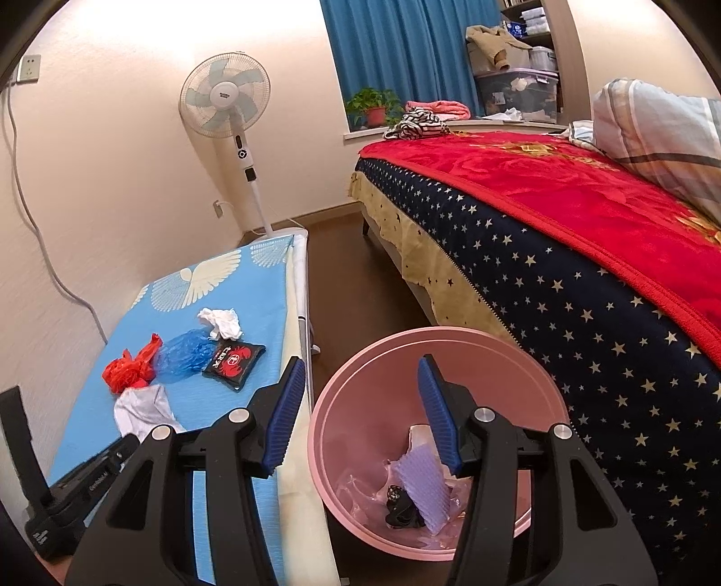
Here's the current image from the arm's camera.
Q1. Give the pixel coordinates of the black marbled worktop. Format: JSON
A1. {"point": null}

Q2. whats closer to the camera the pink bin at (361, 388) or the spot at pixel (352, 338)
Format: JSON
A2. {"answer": "pink bin at (361, 388)"}

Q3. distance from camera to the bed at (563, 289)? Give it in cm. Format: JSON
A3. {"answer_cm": 19.1}

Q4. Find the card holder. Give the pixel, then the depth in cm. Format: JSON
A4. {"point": null, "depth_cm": null}

